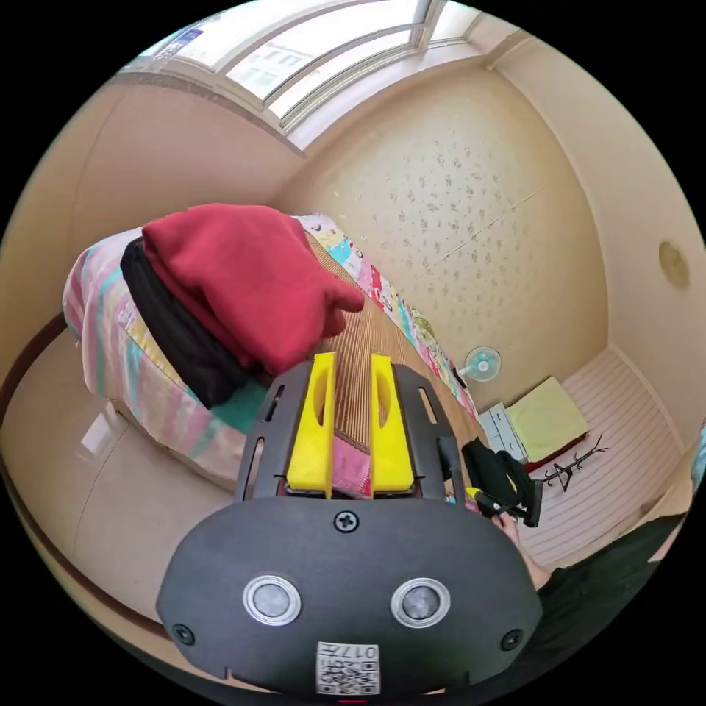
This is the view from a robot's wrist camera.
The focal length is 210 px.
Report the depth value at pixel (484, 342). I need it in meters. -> about 1.956m
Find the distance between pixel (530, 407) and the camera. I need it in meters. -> about 2.107m
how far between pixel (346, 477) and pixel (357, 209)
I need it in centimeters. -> about 176.5cm
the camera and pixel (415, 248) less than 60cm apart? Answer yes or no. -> no
